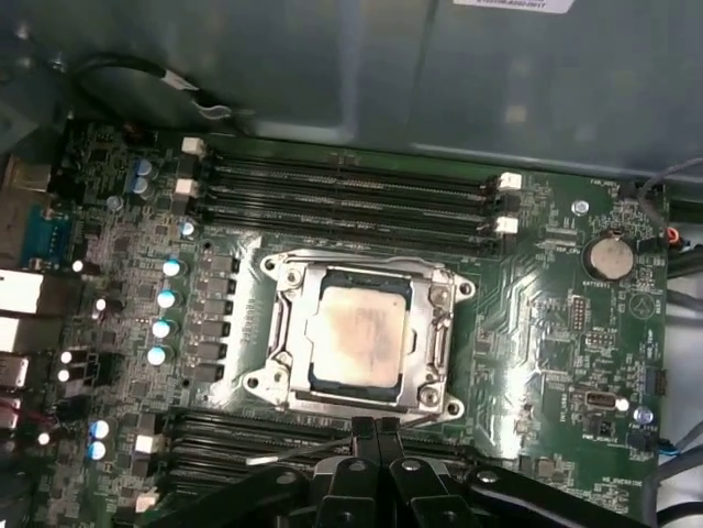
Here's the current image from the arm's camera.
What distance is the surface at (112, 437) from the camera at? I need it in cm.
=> About 20 cm from the camera.
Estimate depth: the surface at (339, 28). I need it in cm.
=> It's roughly 13 cm from the lens.
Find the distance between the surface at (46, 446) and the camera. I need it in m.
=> Depth: 0.20 m.
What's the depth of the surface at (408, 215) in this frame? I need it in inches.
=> Depth: 8 in.
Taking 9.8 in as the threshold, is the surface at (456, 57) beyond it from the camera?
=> no
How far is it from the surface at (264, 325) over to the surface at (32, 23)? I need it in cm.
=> That's roughly 14 cm.
